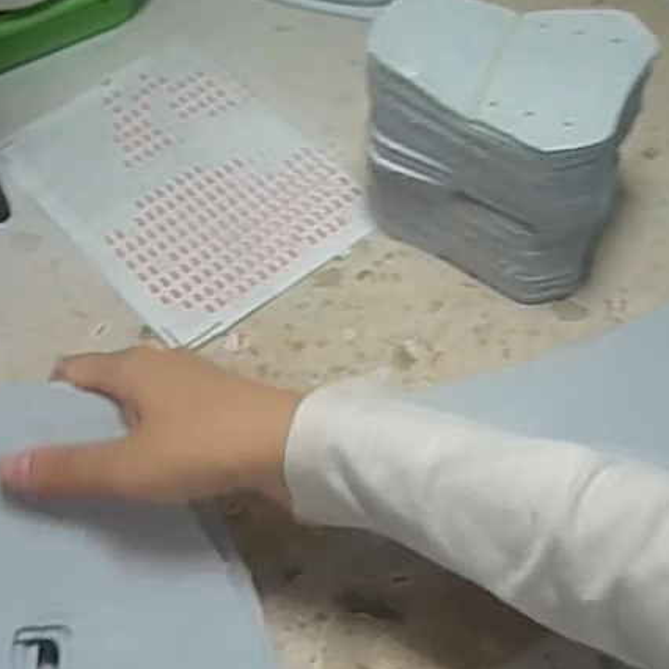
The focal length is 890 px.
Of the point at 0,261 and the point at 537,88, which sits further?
the point at 0,261

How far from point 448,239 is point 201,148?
169 millimetres

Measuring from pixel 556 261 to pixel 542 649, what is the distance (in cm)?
18.4

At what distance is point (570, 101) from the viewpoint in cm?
38.9

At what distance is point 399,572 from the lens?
1.255 ft

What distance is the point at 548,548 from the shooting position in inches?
11.21

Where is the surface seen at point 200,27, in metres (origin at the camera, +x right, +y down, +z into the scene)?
(-0.090, -0.203, 0.613)

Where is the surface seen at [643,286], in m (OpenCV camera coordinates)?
(0.158, -0.023, 0.468)

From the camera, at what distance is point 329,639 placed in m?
0.367

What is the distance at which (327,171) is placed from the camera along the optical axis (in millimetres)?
528

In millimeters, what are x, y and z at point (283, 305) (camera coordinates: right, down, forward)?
(-27, -14, 474)

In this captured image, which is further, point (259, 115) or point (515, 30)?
point (259, 115)

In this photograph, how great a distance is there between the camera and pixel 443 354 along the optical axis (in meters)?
0.450

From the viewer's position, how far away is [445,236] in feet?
1.553

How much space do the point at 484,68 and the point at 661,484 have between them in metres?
0.206

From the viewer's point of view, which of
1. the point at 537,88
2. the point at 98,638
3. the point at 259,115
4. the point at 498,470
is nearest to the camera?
the point at 498,470

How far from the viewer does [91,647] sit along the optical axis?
341 millimetres

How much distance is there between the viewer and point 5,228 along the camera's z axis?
0.513 meters

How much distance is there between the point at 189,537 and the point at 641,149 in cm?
34.8

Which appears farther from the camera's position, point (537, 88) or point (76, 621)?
point (537, 88)

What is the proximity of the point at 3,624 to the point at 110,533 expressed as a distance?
0.188 feet

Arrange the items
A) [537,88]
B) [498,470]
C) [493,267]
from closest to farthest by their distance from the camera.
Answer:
[498,470] → [537,88] → [493,267]

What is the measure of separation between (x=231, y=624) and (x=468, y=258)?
9.00 inches
